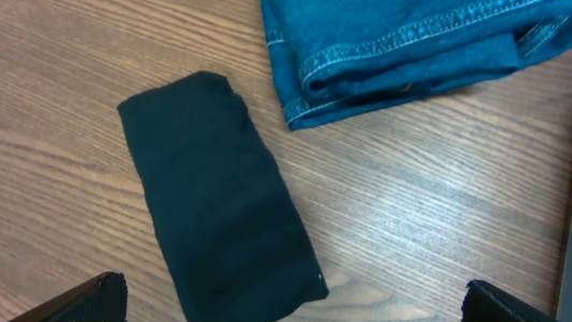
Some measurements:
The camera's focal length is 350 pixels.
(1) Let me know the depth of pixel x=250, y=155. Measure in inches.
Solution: 10.0 in
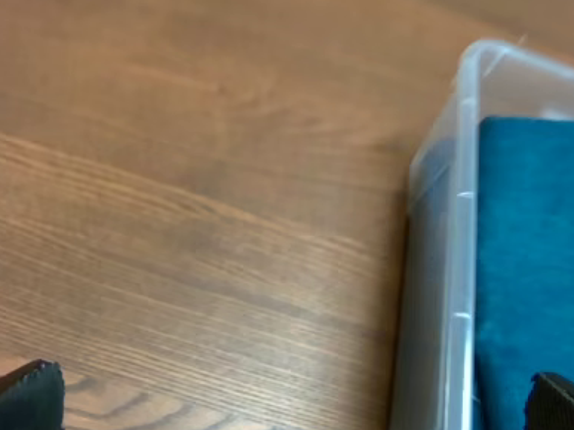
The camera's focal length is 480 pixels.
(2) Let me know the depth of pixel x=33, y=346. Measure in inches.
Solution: 12.8 in
